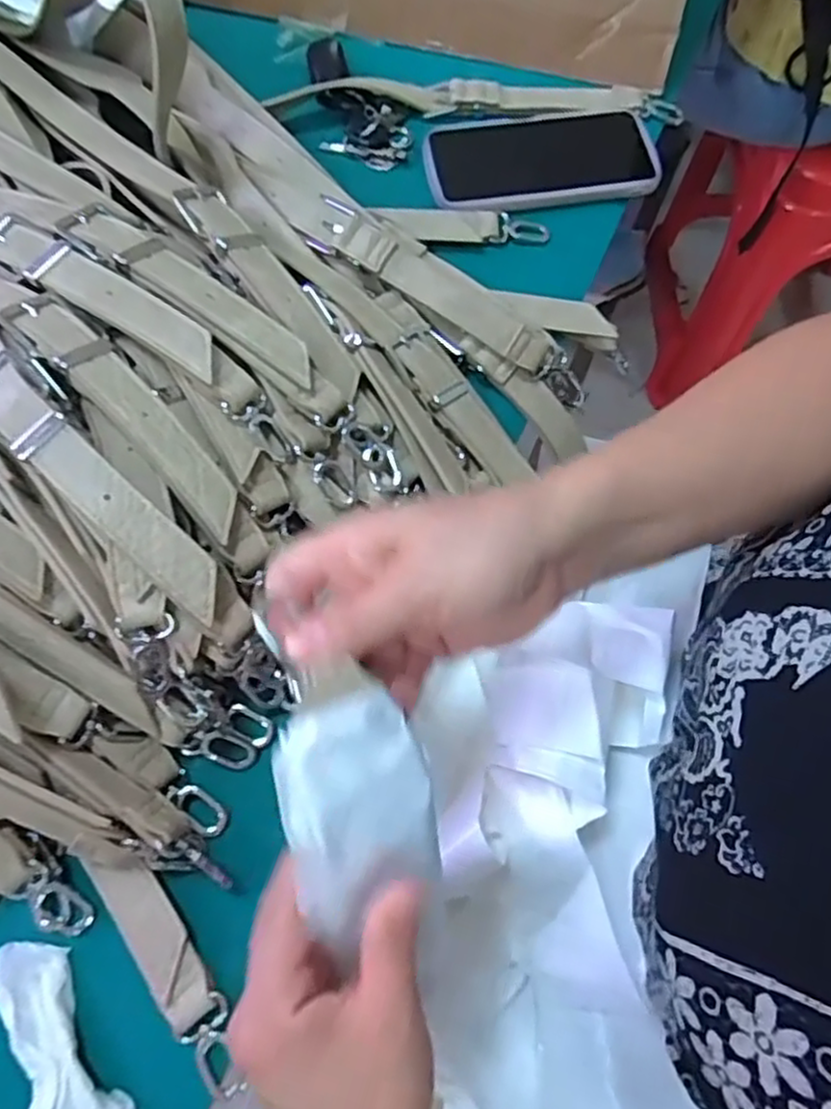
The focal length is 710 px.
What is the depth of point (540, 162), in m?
0.53
